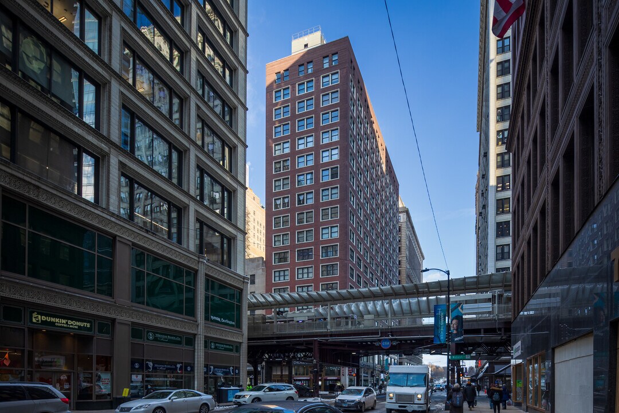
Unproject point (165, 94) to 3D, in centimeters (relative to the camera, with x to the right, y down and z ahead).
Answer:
(-872, -678, 3500)

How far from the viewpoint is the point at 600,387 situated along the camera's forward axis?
491 inches

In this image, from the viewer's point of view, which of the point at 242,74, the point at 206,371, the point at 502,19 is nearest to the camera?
the point at 502,19

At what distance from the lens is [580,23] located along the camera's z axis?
1658 centimetres

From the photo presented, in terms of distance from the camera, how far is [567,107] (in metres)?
18.4

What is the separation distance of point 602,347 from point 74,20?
82.9ft

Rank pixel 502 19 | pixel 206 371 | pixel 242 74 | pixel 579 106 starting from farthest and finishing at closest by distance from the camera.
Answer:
pixel 242 74 → pixel 206 371 → pixel 502 19 → pixel 579 106

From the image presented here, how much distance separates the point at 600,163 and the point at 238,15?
37707 millimetres

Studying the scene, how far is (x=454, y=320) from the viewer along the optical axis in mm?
35719

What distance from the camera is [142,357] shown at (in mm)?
30172

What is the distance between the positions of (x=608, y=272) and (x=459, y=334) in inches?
959

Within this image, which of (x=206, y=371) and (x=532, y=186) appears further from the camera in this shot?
(x=206, y=371)

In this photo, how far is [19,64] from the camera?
75.9 ft

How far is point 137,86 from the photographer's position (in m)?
31.8

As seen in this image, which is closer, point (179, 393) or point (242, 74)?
point (179, 393)

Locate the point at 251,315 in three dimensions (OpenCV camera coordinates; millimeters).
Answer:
(-6044, 11284, 60094)

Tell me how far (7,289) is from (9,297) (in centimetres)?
32

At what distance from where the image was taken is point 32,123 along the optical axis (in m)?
23.9

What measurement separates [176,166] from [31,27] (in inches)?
534

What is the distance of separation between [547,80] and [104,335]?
2240 centimetres

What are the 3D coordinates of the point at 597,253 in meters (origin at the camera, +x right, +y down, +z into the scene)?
(6.53, 1.07, 13.12)

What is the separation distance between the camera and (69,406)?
79.9 ft

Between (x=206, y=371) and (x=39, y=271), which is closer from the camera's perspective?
(x=39, y=271)
